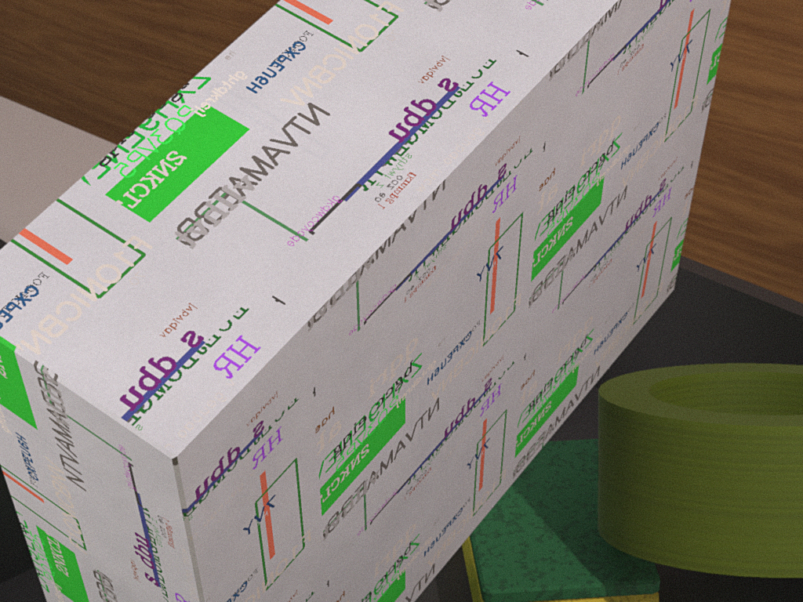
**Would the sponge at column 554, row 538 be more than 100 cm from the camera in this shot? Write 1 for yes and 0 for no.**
0

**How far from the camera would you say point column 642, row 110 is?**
roughly 47.5 cm

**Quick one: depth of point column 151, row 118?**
roughly 39.9 cm

